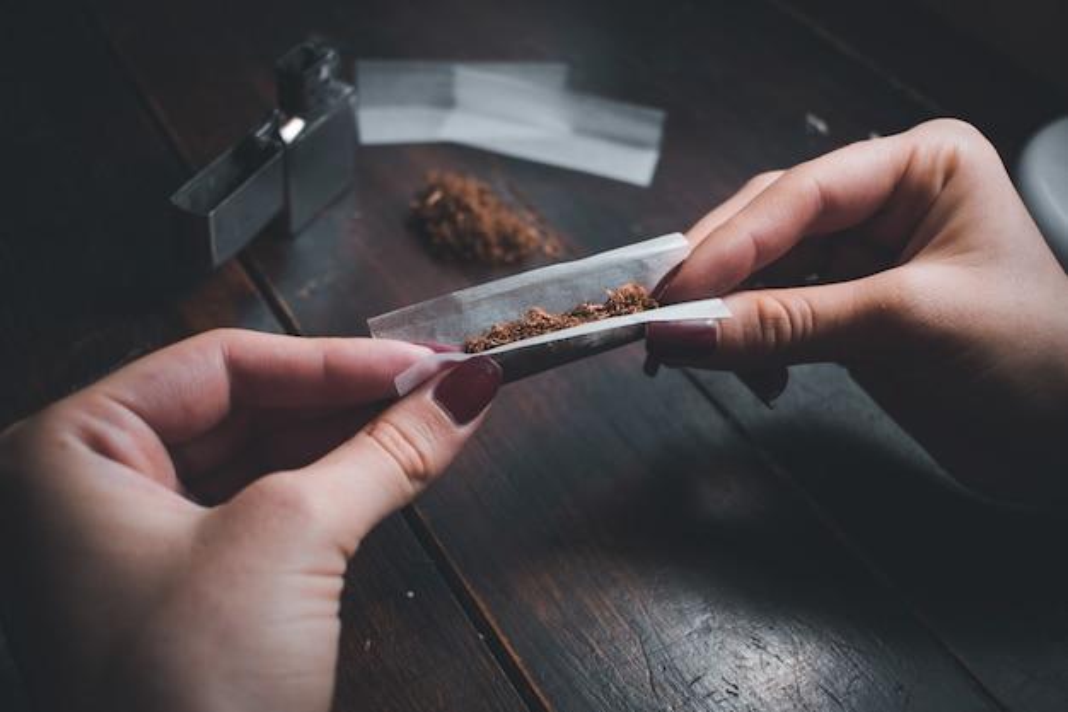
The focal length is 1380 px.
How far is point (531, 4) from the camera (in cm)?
42.4
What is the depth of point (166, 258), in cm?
33.6
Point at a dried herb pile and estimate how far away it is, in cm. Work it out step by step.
Location: (565, 320)
Edges: (464, 345), (652, 297)
Span in pixels = √((652 - 464)² + (345 - 297)²) = 194 px
True span ≈ 4.0 cm
Depth = focal length × true span / span in pixels = 1380 × 4.0 / 194 = 28.5 cm
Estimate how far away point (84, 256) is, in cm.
33.3
